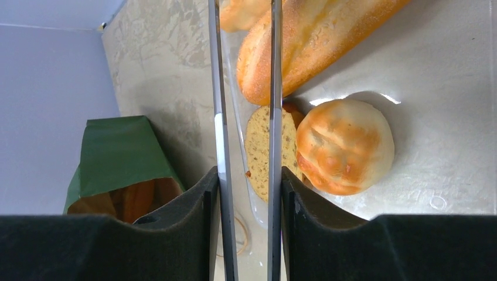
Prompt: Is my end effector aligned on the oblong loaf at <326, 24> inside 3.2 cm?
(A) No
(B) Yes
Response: A

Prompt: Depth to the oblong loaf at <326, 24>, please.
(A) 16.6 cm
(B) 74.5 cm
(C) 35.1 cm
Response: A

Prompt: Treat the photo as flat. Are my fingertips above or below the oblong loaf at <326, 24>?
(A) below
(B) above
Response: A

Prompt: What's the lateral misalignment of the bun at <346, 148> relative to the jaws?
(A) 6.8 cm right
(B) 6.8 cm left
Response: A

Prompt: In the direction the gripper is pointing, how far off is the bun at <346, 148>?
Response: 2.8 cm

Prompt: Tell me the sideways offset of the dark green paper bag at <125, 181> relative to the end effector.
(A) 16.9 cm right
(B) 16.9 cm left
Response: B

